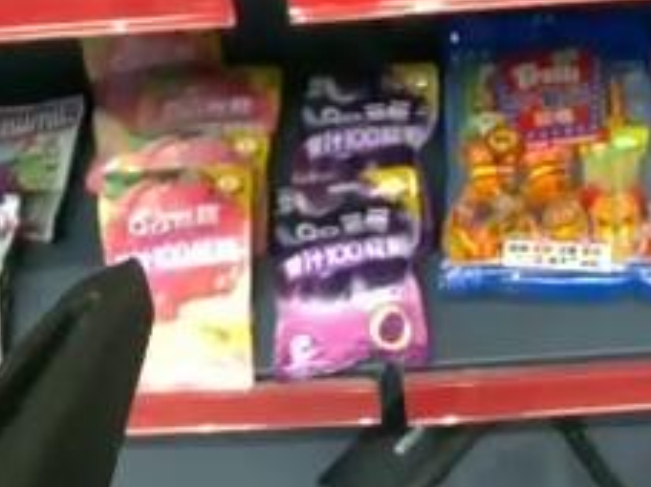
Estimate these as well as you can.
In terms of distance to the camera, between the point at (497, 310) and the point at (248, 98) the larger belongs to the point at (248, 98).
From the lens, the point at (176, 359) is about 26.6 inches away.
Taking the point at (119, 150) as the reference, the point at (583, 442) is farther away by 8.6 inches.
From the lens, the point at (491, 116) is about 27.3 inches away.
